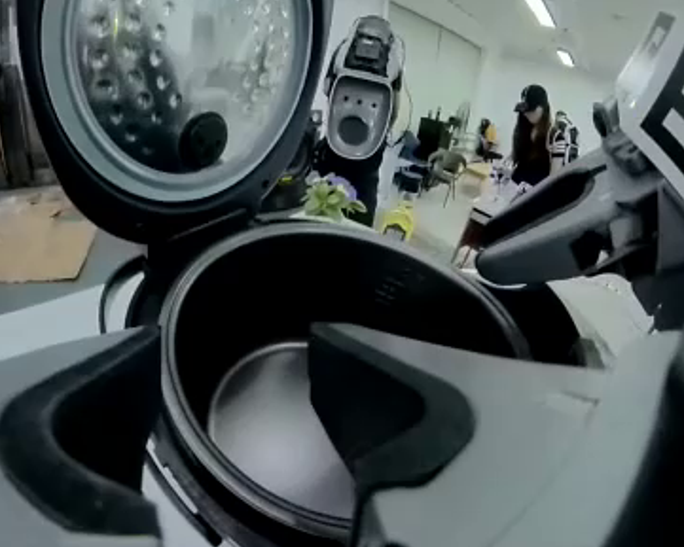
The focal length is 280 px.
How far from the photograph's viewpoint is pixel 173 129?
0.153 m

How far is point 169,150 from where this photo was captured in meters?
0.160

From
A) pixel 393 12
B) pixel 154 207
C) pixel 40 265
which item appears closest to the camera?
pixel 154 207

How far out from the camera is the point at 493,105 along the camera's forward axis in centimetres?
592.0

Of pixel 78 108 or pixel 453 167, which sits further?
pixel 453 167

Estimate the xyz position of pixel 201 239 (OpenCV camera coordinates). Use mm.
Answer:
(-106, -23, 202)

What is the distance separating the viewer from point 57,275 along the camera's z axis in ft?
3.458

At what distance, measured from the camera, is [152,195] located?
0.158 meters

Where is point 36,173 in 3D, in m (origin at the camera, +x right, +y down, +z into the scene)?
(-2.642, -0.733, 1.464)

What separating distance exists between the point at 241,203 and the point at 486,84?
704.9 centimetres

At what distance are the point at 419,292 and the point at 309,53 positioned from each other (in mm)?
228

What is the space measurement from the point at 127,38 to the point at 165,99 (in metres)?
0.048

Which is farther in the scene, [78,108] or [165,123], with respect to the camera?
[165,123]

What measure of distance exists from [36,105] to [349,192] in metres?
0.524

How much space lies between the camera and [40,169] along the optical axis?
1.476 meters

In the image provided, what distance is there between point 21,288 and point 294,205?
6.585ft

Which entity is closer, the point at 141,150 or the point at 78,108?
the point at 78,108

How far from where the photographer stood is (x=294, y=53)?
8.27 inches

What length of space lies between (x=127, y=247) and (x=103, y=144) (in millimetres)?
1742

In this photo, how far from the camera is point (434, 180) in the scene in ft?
13.945

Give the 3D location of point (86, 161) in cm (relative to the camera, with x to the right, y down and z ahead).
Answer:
(-13.6, -5.5, 10.4)

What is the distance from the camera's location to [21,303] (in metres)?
0.845

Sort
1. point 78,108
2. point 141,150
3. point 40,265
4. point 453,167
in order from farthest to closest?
point 453,167 → point 40,265 → point 141,150 → point 78,108
